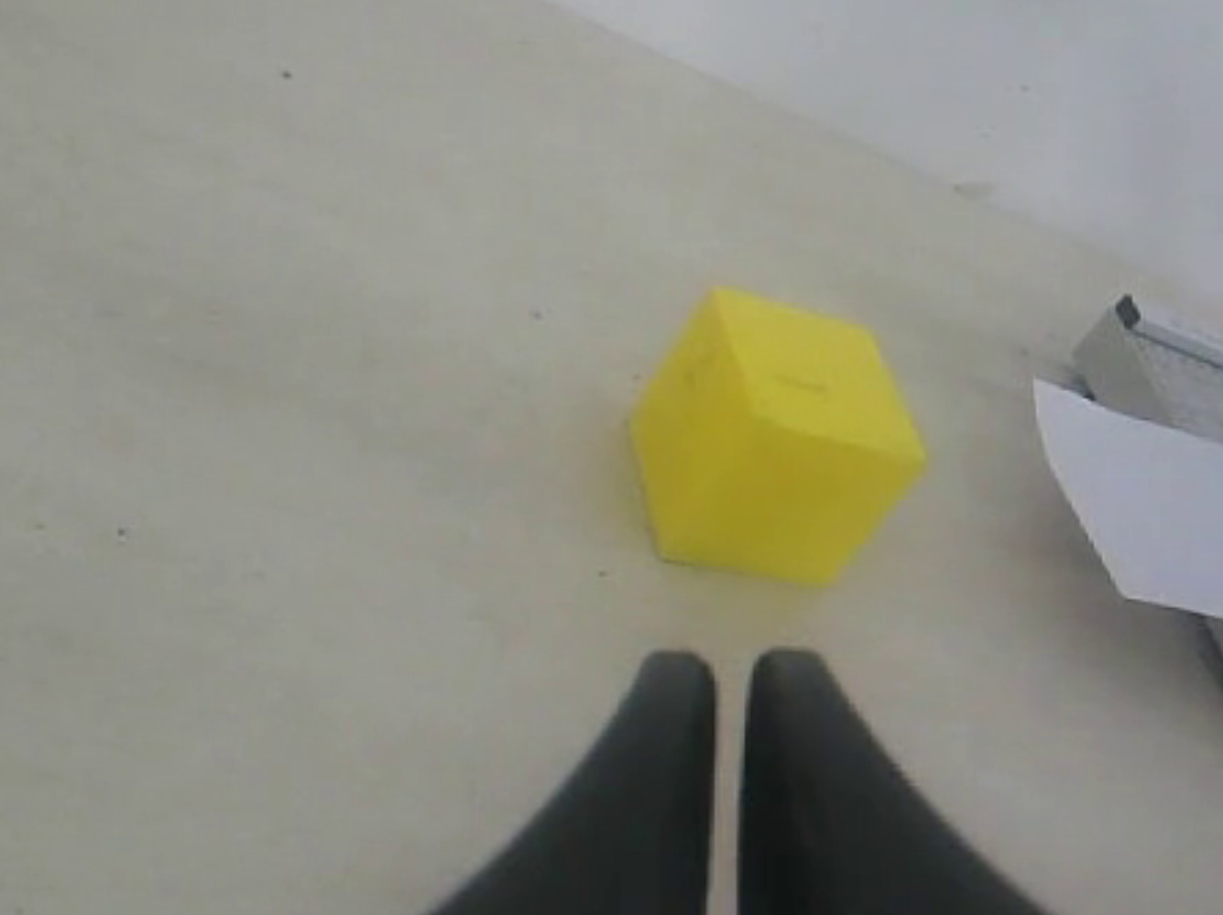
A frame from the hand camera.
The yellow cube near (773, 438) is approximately 90 mm in width.
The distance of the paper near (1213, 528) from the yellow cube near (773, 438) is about 223 mm.
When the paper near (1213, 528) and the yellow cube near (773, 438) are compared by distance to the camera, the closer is the yellow cube.
